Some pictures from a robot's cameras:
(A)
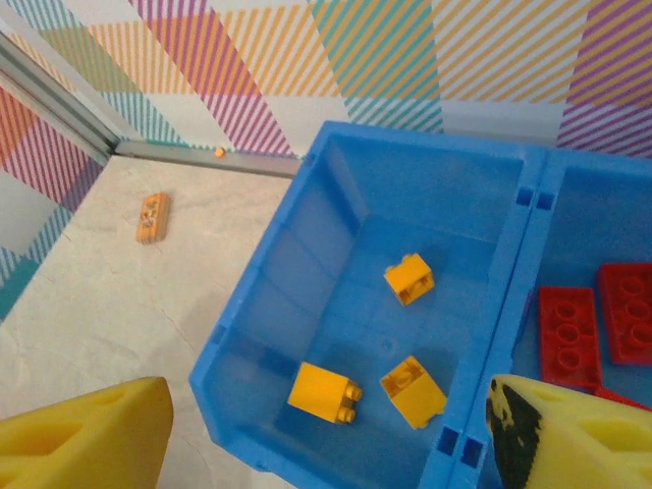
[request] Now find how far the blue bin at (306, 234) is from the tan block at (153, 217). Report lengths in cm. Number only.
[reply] 24.4
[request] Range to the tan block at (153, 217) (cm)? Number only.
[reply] 46.0
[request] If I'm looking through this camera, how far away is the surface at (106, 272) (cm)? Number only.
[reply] 46.7
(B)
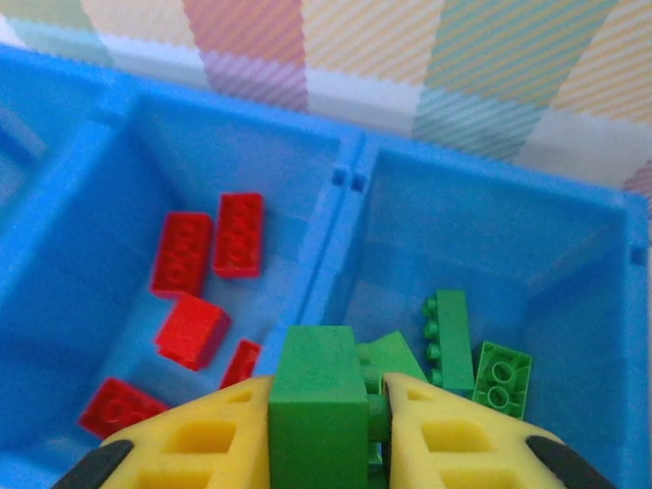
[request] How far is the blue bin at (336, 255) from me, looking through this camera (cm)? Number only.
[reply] 20.0
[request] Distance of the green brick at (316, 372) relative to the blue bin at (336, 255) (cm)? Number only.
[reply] 12.0
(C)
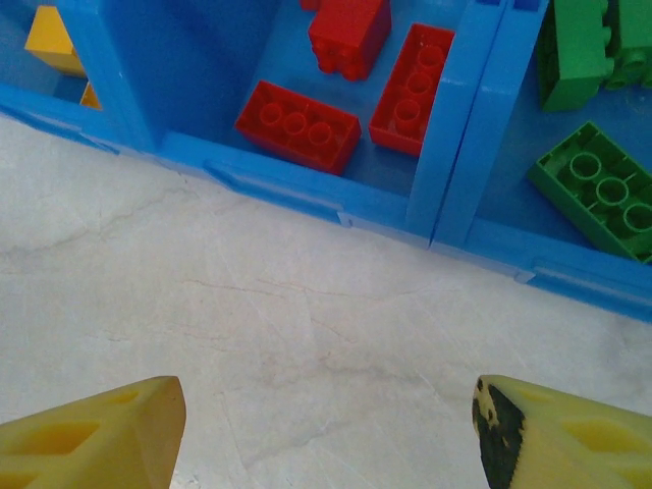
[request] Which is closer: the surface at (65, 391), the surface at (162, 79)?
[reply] surface at (162, 79)
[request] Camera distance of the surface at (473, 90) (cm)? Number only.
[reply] 11.5
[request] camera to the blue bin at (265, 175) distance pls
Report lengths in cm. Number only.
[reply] 18.5
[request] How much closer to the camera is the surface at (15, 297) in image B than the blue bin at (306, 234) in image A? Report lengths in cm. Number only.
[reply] 9.7
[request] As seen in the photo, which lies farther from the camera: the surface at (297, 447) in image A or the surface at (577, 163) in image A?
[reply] surface at (297, 447) in image A
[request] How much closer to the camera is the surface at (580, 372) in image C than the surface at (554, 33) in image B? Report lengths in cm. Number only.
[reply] 4.1
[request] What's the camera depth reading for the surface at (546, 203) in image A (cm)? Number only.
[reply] 22.1
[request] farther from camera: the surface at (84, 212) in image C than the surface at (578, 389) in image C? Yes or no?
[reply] yes
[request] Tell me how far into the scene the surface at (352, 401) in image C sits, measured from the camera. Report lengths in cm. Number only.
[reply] 21.2
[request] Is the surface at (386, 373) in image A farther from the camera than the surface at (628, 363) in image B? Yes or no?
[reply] yes
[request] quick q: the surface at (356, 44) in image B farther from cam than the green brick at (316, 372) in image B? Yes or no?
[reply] yes
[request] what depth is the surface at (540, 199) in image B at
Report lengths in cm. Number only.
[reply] 22.0
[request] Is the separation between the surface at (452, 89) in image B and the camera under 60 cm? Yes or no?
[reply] yes
